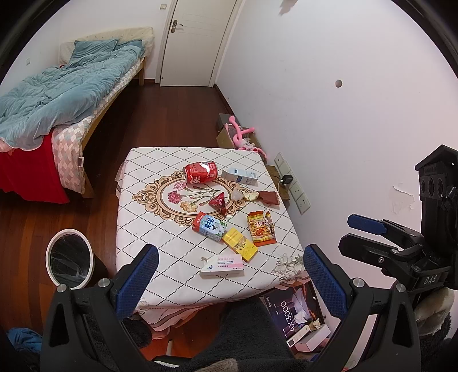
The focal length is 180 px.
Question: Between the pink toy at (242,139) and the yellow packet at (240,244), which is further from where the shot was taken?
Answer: the pink toy

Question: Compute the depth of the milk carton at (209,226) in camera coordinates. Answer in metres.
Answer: ~0.466 metres

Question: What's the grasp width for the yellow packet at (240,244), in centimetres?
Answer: ~5.3 centimetres

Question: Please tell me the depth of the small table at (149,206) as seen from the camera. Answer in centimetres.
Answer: ~48.1 centimetres

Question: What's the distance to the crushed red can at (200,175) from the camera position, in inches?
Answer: ~21.6 inches

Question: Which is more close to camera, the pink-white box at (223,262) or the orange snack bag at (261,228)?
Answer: the pink-white box

